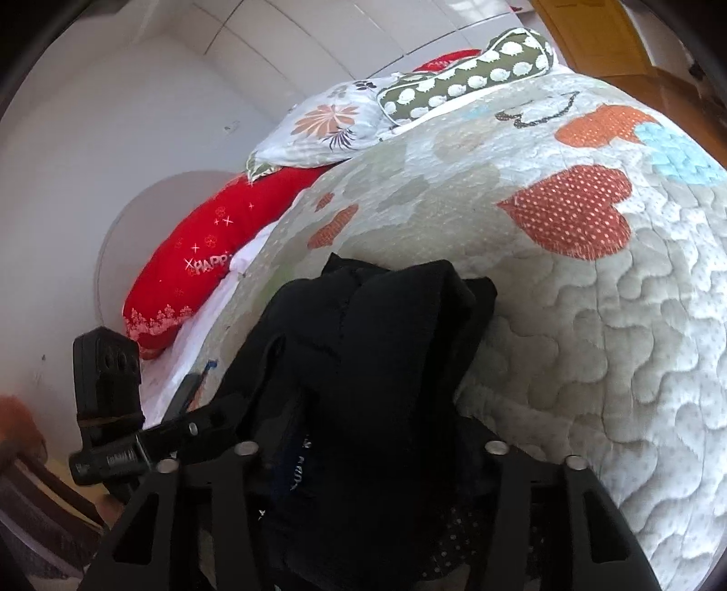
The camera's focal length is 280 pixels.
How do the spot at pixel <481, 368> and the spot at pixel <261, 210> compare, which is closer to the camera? The spot at pixel <481, 368>
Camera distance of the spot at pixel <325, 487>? About 10.5 cm
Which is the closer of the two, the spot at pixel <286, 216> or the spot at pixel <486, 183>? The spot at pixel <486, 183>
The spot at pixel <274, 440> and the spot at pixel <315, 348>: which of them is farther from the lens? The spot at pixel <315, 348>
